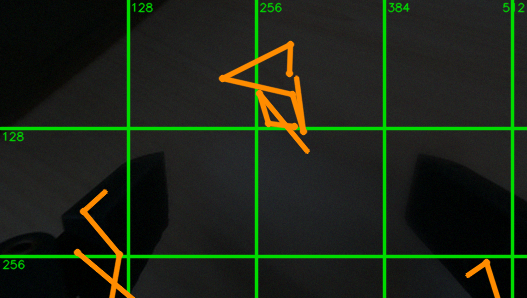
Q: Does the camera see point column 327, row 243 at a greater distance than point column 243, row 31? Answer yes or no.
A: no
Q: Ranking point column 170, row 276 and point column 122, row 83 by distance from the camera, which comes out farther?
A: point column 122, row 83
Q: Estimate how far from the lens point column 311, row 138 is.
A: 13.8 cm
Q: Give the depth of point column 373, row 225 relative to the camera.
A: 11.4 cm
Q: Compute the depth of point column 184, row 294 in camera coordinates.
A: 10.7 cm
